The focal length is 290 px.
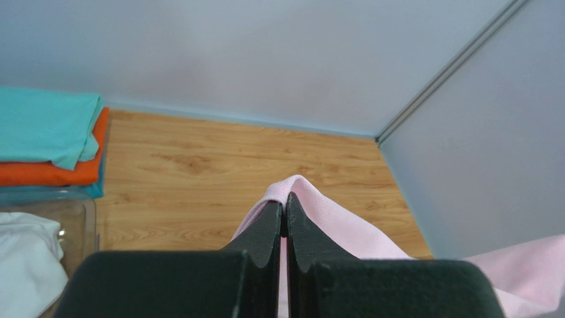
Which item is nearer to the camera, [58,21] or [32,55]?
[58,21]

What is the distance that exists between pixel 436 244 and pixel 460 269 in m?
0.998

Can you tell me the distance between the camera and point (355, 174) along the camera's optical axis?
0.918 m

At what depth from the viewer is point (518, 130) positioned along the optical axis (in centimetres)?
71.3

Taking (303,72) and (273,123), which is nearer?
(303,72)

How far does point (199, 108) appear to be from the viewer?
0.780 m

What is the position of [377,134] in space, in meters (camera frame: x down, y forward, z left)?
(-0.107, 1.093, -0.348)

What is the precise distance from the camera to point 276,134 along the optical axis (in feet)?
2.855

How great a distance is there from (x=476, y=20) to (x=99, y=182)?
98.8cm

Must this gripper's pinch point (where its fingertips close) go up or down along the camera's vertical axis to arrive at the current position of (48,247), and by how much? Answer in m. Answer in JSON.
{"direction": "down", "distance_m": 0.115}

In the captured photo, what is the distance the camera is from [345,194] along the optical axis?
846 millimetres

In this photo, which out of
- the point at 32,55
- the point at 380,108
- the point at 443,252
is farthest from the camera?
the point at 380,108

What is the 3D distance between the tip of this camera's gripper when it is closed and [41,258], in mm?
478

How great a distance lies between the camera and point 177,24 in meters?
0.586

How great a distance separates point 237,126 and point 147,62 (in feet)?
0.911

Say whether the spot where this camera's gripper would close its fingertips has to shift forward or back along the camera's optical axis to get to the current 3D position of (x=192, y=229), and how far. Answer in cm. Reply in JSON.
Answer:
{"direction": "forward", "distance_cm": 44.4}

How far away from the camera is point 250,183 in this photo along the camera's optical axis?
28.53 inches

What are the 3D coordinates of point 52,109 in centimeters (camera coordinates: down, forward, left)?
(-9.8, 52.8, 43.7)

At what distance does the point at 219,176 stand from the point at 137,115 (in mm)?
251

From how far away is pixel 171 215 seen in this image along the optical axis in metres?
0.592

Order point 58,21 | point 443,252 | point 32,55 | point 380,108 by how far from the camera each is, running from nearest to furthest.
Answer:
point 58,21 < point 32,55 < point 443,252 < point 380,108

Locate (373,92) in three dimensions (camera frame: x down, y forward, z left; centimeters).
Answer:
(-21.7, 89.9, -27.3)

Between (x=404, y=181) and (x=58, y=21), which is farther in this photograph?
(x=404, y=181)

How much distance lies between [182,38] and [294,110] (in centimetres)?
37.9

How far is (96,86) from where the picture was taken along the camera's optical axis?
0.651 metres

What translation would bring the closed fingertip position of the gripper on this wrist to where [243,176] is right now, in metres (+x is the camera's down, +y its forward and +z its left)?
(0.017, 0.579, 0.108)

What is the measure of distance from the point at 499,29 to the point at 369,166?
1.690 ft
